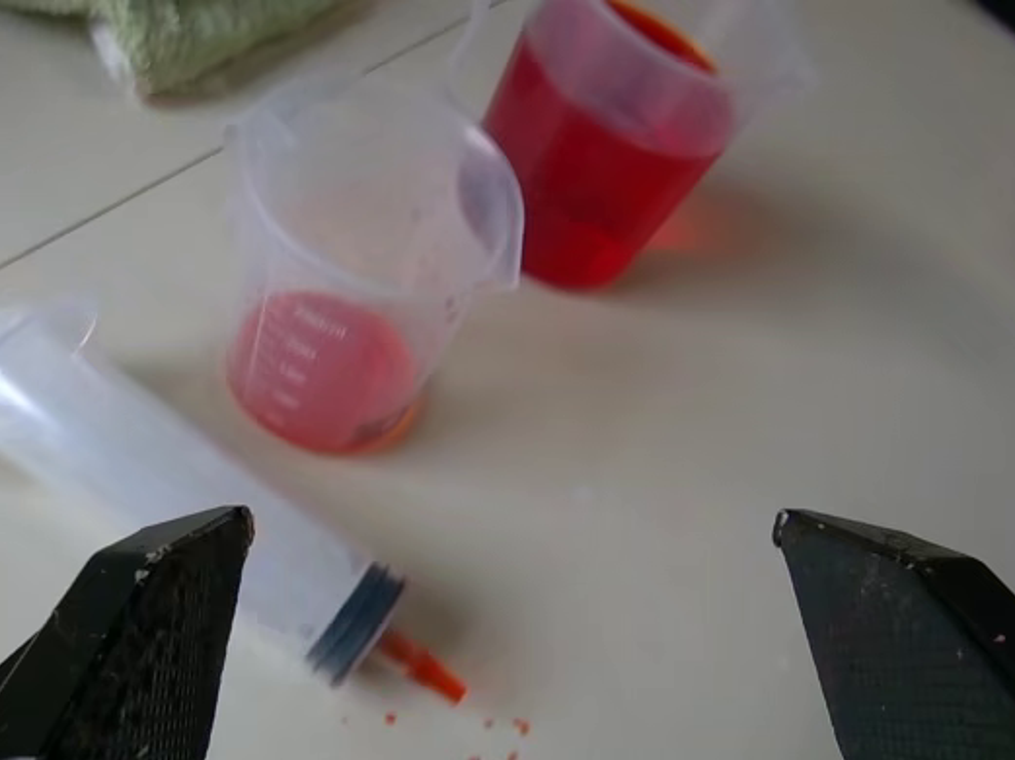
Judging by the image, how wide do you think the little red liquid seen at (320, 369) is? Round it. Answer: 6 cm
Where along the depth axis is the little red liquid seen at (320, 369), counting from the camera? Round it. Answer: 22 cm
